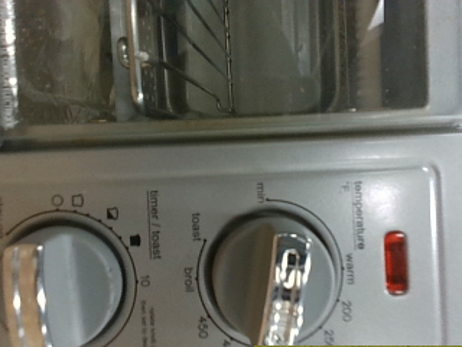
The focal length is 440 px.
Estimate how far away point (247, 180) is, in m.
0.131
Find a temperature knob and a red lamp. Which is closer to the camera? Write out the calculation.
Temperature knob: at (282, 278), depth ~ 10.9 cm
Red lamp: at (393, 269), depth ~ 13.5 cm
Compare the depths: 10.9 < 13.5
Closer: temperature knob
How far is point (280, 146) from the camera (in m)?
0.132
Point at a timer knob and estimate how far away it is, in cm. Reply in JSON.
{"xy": [54, 285], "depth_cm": 11.6}
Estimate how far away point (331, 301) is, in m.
0.127
